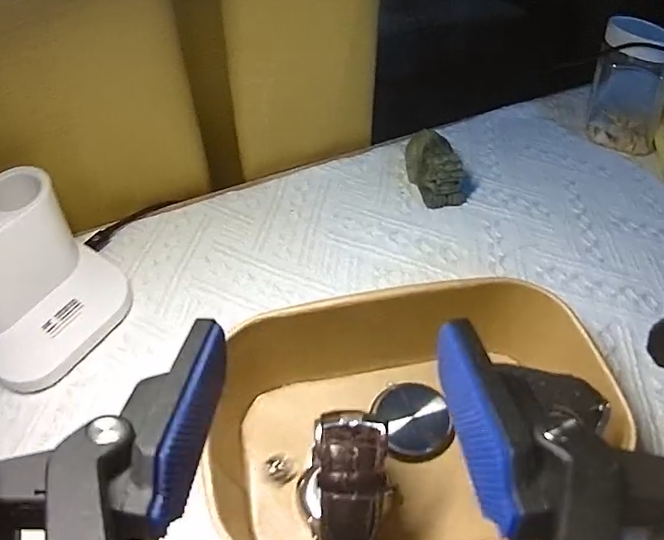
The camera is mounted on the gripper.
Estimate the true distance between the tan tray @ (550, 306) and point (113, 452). Straight line: 20.3 centimetres.
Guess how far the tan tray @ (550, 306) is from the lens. I'd say 22.4 centimetres.
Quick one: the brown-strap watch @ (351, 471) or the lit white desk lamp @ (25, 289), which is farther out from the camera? The more distant is the lit white desk lamp.
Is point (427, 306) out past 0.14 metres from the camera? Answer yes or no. yes
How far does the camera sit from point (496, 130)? Somewhere near 42.8 centimetres.
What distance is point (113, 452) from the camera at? Close to 7.5 centimetres.
